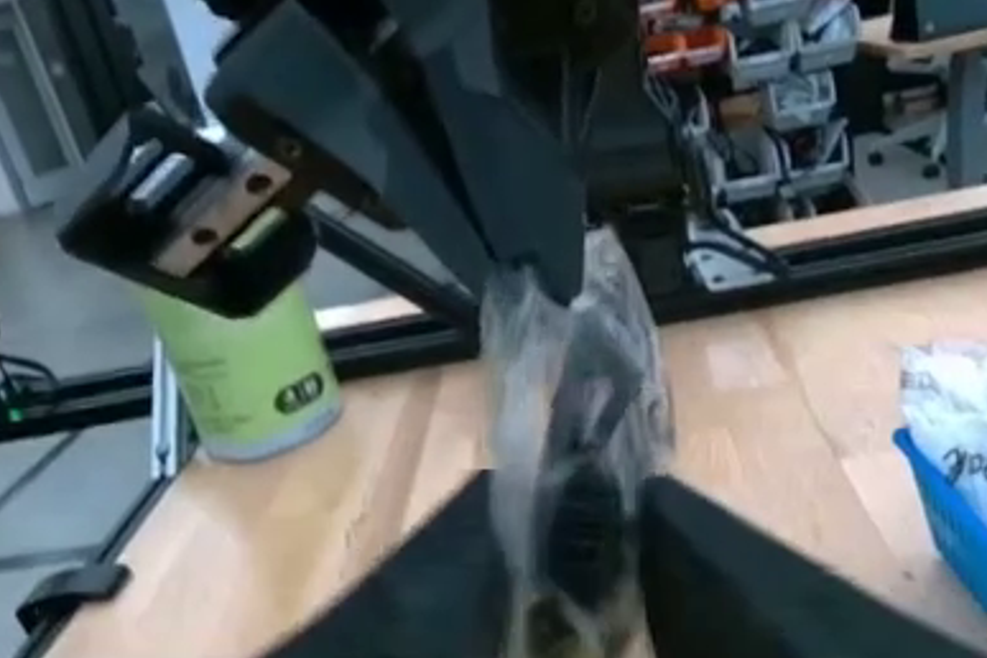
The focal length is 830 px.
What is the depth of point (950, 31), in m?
1.925
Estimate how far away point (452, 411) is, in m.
0.571
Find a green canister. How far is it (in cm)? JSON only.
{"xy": [253, 368], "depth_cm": 54.6}
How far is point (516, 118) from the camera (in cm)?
13.4
